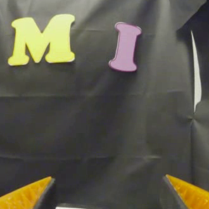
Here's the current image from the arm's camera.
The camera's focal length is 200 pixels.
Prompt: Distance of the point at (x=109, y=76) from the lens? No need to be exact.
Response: roughly 42 inches

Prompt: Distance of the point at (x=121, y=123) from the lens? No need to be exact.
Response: roughly 42 inches

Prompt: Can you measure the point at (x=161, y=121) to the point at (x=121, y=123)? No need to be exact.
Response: roughly 8 inches

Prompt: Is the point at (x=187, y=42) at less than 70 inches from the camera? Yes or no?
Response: yes

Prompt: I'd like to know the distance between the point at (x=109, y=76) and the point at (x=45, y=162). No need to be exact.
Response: roughly 25 inches

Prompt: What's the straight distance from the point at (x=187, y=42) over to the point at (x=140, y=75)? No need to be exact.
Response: roughly 13 inches

